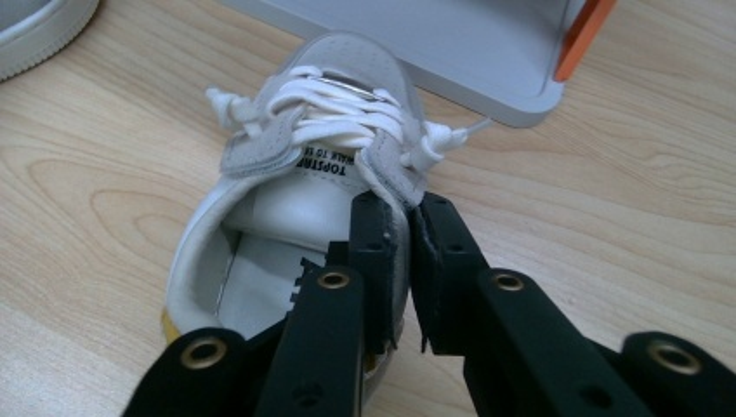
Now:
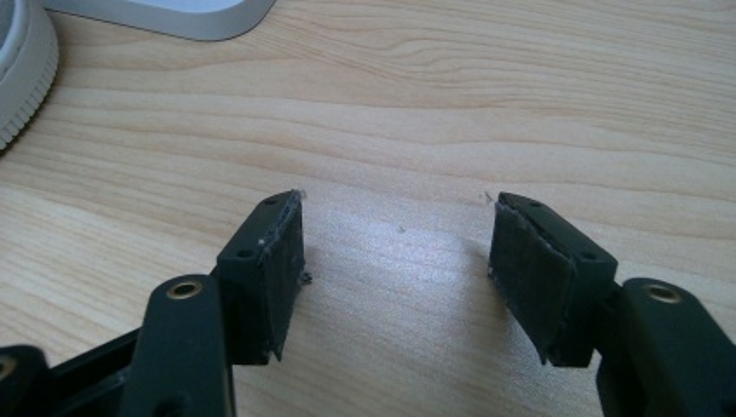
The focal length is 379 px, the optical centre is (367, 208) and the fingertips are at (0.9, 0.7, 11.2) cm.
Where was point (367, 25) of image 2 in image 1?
[626, 133]
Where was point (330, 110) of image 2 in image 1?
[618, 210]
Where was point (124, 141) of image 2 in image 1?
[480, 213]
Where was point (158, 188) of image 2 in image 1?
[516, 259]
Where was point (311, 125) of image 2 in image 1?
[607, 221]
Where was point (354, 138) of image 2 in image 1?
[639, 237]
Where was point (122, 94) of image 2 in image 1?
[463, 167]
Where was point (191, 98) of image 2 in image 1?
[517, 180]
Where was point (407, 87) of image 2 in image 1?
[666, 198]
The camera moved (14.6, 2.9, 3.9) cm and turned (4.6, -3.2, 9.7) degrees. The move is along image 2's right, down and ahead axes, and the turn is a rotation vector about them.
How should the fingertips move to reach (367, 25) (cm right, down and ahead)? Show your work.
Match in image 1: (626, 133)
Lens distortion: small
With the camera's turn undone = (626, 133) rotated by (-4.6, 3.2, -9.7) degrees = (639, 117)
Shift in x = 639 - 367 = 272 px
Pixels from centre = 639 - 367 = 272 px
Depth = (focal length × move right - pixels from centre × move ahead) / shift = (379 × 14.6 - 272 × 3.9) / 272 = (5533.4 - 1060.8) / 272 = 4472.6 / 272 = 16.4 cm
Right of the camera = (x - centre x) × depth / focal length = (367 - 367) × 16.4 / 379 = 0.0 cm
Down from the camera = (y - centre y) × depth / focal length = (25 - 208) × 16.4 / 379 = -7.9 cm
From the fingertips = (right, down, depth) - fingertips = (0.0, -7.9, 16.4) - (0.9, 0.7, 11.2) = (-0.9, -8.6, 5.2) cm
Between the fingers? no
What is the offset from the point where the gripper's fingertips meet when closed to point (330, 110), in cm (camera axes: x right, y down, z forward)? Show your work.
Match in image 1: (618, 210)
Lens distortion: small
With the camera's turn undone = (618, 210) rotated by (-4.6, 3.2, -9.7) degrees = (649, 195)
Shift in x = 649 - 330 = 319 px
Pixels from centre = 649 - 367 = 282 px
Depth = (focal length × move right - pixels from centre × move ahead) / shift = (379 × 14.6 - 282 × 3.9) / 319 = (5533.4 - 1099.8) / 319 = 4433.6 / 319 = 13.9 cm
Right of the camera = (x - centre x) × depth / focal length = (330 - 367) × 13.9 / 379 = -1.4 cm
Down from the camera = (y - centre y) × depth / focal length = (110 - 208) × 13.9 / 379 = -3.6 cm
From the fingertips = (right, down, depth) - fingertips = (-1.4, -3.6, 13.9) - (0.9, 0.7, 11.2) = (-2.3, -4.3, 2.7) cm
Between the fingers? no
